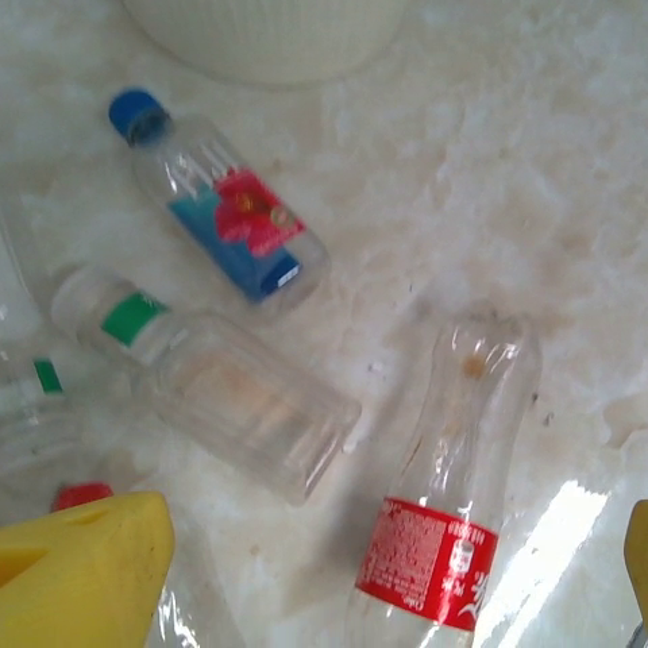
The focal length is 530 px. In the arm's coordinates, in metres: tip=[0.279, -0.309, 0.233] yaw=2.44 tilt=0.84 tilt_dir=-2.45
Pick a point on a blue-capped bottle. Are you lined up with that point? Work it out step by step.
Blue-capped bottle: pixel (191, 169)
Where the gripper would land if lowered vertically: (320, 530)
Offset right in the picture: about -0.084 m
Offset up in the picture: about 0.180 m
Picture right, in the arm's axes = (cos(yaw), sin(yaw)) = (cos(2.44), sin(2.44)) = (-0.764, 0.645)
Picture up, in the arm's axes = (-sin(yaw), cos(yaw)) = (-0.645, -0.764)
Move = offset right * picture right + offset up * picture up = -0.084 * (-0.764, 0.645) + 0.180 * (-0.645, -0.764) = (-0.052, -0.192) m
Target = tip + move = (0.279, -0.309) + (-0.052, -0.192) = (0.227, -0.501) m
Length of the move = sqrt((-0.052)^2 + (-0.192)^2) = 0.199 m
Lined up (within 0.02 m)? 0.199 >= 0.02, so no
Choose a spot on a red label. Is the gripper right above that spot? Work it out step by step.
Red label: pixel (427, 563)
Where the gripper would land if lowered vertically: (320, 530)
Offset right in the picture: about 0.045 m
Offset up in the picture: about -0.014 m
Picture right, in the arm's axes = (cos(yaw), sin(yaw)) = (cos(2.44), sin(2.44)) = (-0.764, 0.645)
Picture up, in the arm's axes = (-sin(yaw), cos(yaw)) = (-0.645, -0.764)
Move = offset right * picture right + offset up * picture up = 0.045 * (-0.764, 0.645) + (-0.014) * (-0.645, -0.764) = (-0.025, 0.040) m
Target = tip + move = (0.279, -0.309) + (-0.025, 0.040) = (0.254, -0.269) m
Length of the move = sqrt((-0.025)^2 + 0.040^2) = 0.047 m
Lined up (within 0.02 m)? 0.047 >= 0.02, so no
